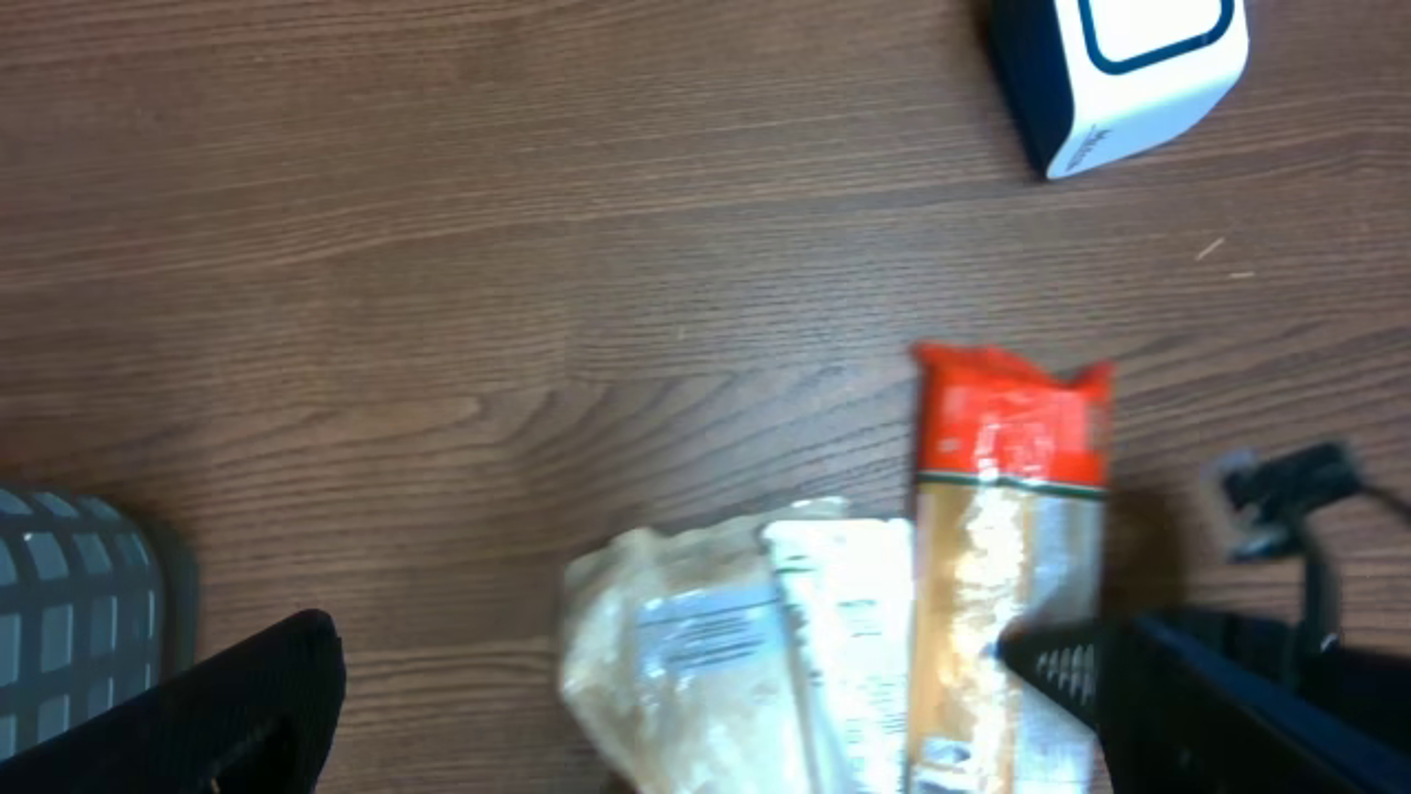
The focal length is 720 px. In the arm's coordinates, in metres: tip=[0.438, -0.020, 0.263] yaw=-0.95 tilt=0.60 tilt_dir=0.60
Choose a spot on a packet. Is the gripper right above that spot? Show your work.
Packet: at (1010, 448)
Spot straight below the gripper: (696, 544)
Error right in the picture: about 0.149 m
Error up in the picture: about 0.048 m
Picture right, in the arm's axes = (cos(yaw), sin(yaw)) = (cos(-0.95), sin(-0.95)) = (0.582, -0.813)
Picture up, in the arm's axes = (-sin(yaw), cos(yaw)) = (0.813, 0.582)
Move = error right * picture right + error up * picture up = 0.149 * (0.582, -0.813) + 0.048 * (0.813, 0.582) = (0.126, -0.093) m
Target = tip + move = (0.438, -0.020) + (0.126, -0.093) = (0.564, -0.113) m
Distance to move = sqrt(0.126^2 + (-0.093)^2) = 0.157 m
Lined up (within 0.02 m)? 0.157 >= 0.02, so no
